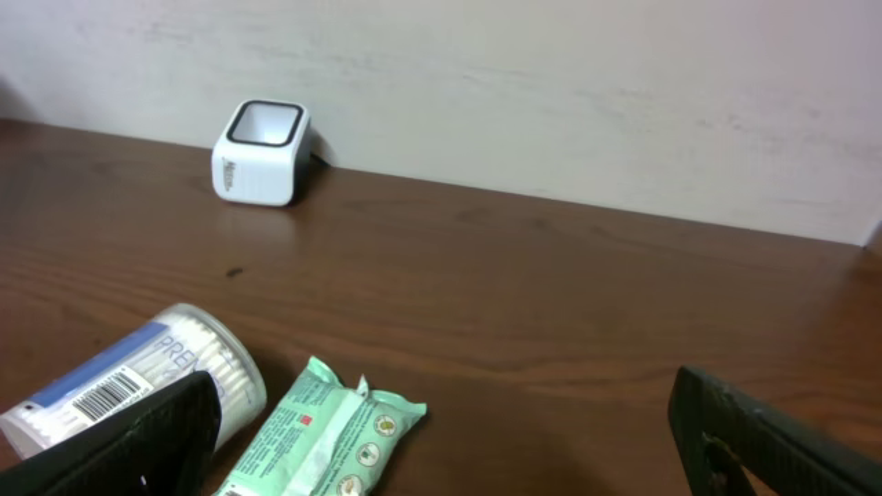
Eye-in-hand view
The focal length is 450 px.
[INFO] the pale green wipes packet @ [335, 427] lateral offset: 2.2 inches to the left.
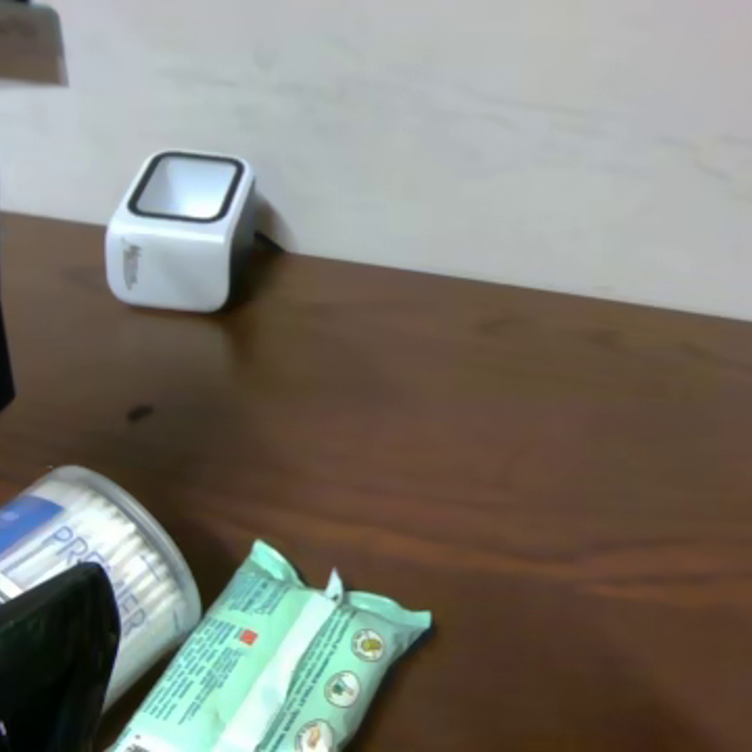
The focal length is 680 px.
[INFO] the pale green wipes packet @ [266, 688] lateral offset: 2.4 inches to the left.
